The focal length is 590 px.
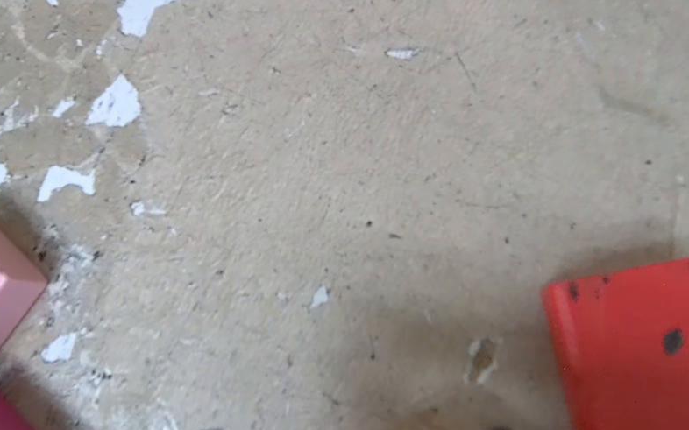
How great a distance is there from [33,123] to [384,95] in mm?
97

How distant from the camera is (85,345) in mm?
149

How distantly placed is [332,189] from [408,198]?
1.9 centimetres

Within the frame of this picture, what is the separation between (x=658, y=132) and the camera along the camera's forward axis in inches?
5.25

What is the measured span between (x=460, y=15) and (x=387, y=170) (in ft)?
0.138

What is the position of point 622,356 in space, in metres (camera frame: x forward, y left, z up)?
(0.114, -0.052, -0.024)

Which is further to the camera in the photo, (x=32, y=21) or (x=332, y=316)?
(x=32, y=21)

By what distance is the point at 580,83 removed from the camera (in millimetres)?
138

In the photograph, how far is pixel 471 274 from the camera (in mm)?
136

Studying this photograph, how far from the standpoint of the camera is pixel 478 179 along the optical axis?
0.455ft

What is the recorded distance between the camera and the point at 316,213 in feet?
0.474

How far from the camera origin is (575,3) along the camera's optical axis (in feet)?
0.463

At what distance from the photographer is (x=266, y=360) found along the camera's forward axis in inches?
5.54

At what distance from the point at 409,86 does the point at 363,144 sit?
18 mm

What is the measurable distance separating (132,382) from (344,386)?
50 millimetres

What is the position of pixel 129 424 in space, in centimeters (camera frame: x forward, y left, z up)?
(14.4, 4.9, -4.4)

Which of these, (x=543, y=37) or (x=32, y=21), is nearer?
(x=543, y=37)

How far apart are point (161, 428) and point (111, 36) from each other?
0.098 m

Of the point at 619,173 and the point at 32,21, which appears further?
the point at 32,21

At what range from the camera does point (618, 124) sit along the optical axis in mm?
135

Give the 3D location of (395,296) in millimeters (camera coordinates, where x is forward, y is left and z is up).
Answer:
(138, -12, -16)
